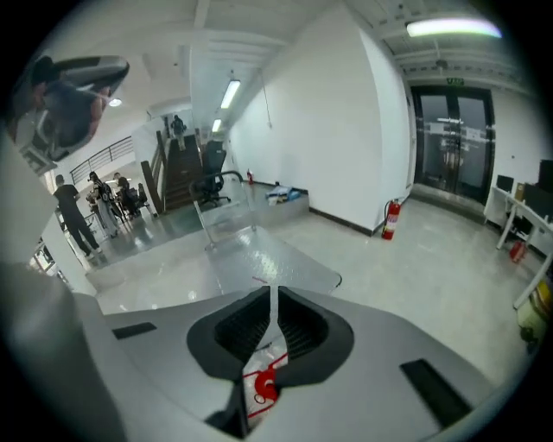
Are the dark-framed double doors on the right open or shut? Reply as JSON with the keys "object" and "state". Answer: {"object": "dark-framed double doors", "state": "shut"}
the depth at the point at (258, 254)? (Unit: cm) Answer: 103cm
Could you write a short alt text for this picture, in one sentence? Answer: Fisheye view over a gray gripper looking into a bright white-walled indoor space with people on the left and dark-framed doors on the right.
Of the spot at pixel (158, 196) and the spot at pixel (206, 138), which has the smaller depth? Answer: the spot at pixel (158, 196)
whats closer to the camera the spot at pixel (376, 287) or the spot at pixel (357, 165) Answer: the spot at pixel (376, 287)
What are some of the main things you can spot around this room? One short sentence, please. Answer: There are a few people, a staircase, a black office chair, a fire extinguisher, glass doors, a desk and a metal ramp.
